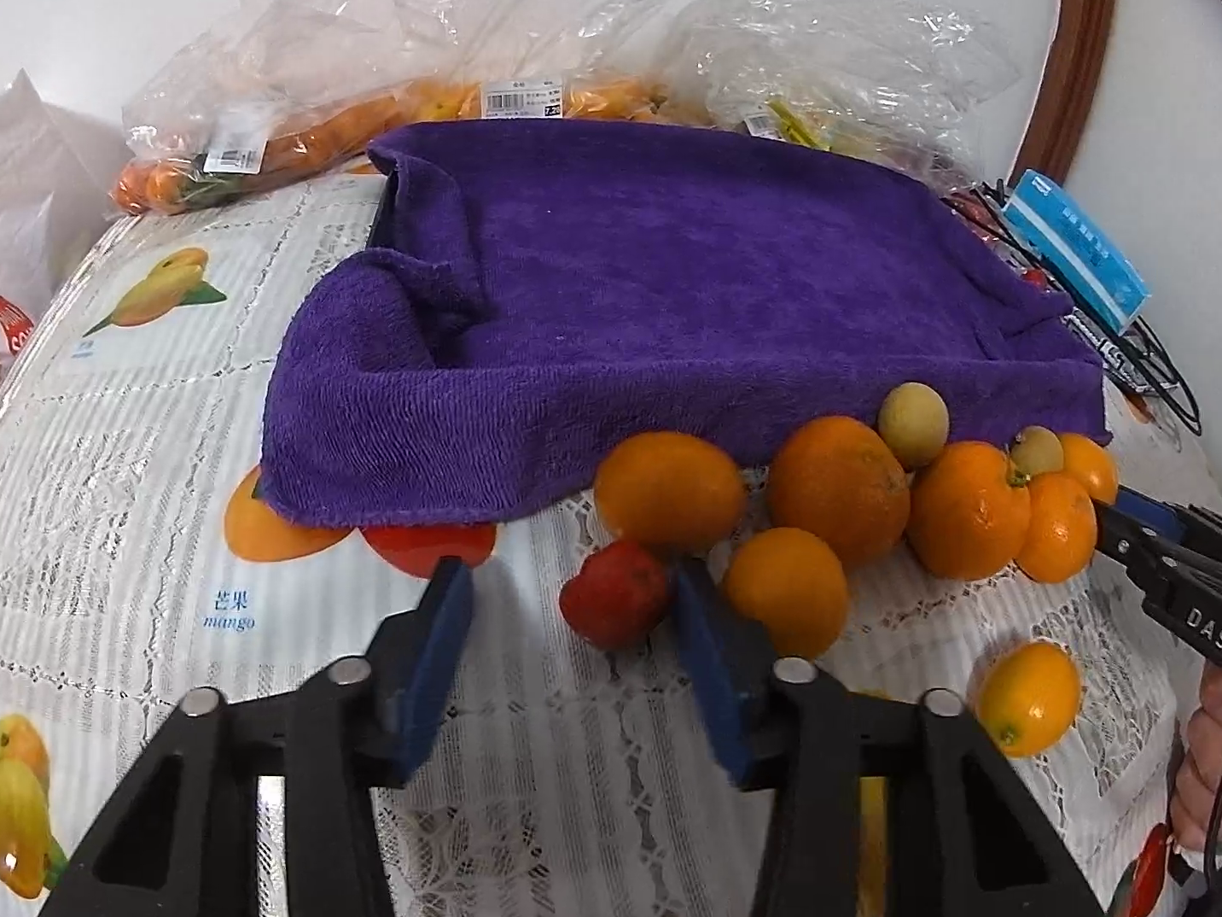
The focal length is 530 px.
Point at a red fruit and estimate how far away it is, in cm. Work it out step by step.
Pixel: (613, 601)
Opposite edges: (583, 638), (652, 555)
Size in the image = √((652 - 583)² + (638 - 555)²) = 108 px
Physical size ≈ 2.3 cm
Depth = focal length · physical size / size in the image = 530 · 2.3 / 108 = 11.3 cm
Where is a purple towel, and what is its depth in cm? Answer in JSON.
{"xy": [561, 289], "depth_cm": 19.7}
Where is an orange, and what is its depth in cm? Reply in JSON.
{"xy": [836, 482], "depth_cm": 11.6}
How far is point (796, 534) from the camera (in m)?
0.111
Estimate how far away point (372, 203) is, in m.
0.241
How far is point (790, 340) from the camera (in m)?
0.190
